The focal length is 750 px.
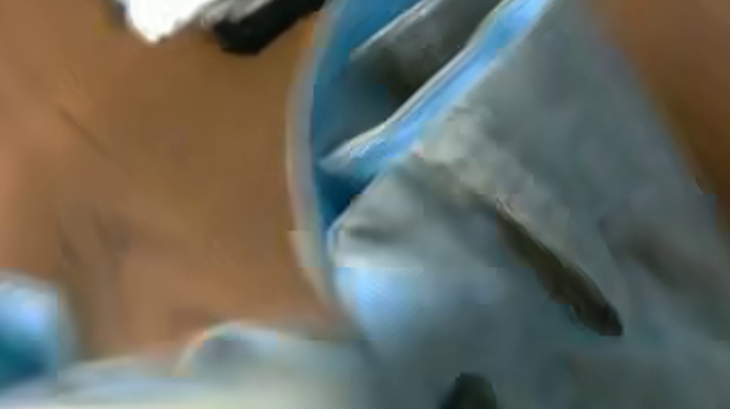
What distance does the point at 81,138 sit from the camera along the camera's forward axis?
0.65 m

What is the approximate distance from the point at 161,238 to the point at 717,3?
45.3 centimetres

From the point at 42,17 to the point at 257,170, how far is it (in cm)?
30.9

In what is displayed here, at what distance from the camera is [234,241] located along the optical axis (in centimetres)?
56.9

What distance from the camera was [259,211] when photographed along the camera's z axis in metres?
0.57

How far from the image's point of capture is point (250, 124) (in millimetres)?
602

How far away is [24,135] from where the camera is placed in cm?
67.7

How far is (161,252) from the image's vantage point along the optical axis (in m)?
0.59

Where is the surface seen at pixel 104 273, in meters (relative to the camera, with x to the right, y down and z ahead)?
(-0.201, 0.052, 0.596)

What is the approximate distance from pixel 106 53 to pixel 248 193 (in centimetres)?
21.8

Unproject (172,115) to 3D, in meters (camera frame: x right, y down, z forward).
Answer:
(-0.160, -0.076, 0.631)

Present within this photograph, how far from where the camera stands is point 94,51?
0.69 meters

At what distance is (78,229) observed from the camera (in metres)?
0.62

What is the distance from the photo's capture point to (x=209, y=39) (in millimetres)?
649

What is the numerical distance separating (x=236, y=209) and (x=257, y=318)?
8.9 centimetres

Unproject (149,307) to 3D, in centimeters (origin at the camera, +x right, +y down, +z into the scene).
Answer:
(-15.9, 7.6, 57.2)
